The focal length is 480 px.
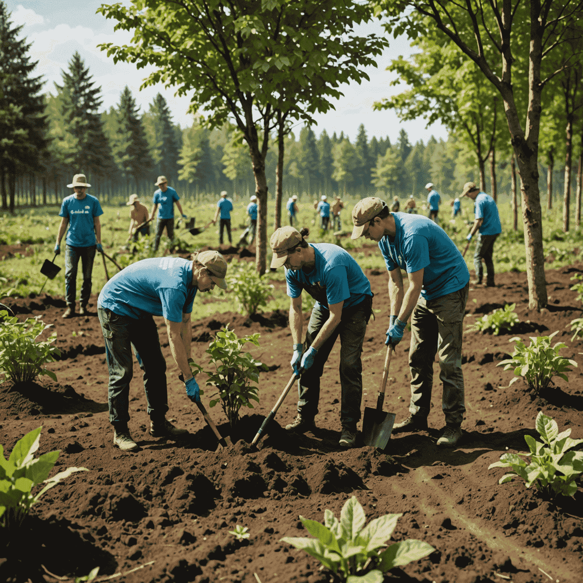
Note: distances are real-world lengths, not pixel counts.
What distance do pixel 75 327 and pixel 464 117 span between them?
1217 centimetres

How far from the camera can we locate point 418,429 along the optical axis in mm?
4320

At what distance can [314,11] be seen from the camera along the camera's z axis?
307 inches

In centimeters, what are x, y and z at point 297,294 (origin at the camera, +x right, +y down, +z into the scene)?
(5, 2, 403)

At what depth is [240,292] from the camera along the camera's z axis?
7.64m

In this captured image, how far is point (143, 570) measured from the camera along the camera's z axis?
2.33m

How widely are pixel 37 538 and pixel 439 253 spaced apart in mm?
3269

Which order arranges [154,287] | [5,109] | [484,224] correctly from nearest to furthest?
[154,287], [484,224], [5,109]

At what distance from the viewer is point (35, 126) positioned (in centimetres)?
3309

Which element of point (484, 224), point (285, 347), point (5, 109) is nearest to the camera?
point (285, 347)

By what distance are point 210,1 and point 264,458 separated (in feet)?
21.8

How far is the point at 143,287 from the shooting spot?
147 inches

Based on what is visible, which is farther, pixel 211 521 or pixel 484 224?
pixel 484 224

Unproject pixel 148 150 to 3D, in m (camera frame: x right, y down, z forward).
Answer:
(-16.93, -16.75, 56.47)

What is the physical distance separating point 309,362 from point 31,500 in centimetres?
212

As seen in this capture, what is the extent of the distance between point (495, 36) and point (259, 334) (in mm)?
11384

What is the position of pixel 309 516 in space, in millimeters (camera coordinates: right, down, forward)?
(111, 1360, 2875)

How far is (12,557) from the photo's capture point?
2.23 metres

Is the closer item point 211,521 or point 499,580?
point 499,580

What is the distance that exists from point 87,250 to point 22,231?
1099cm

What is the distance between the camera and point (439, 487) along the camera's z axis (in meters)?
3.37

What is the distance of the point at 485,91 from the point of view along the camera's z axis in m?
12.9

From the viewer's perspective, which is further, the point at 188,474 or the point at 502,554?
the point at 188,474
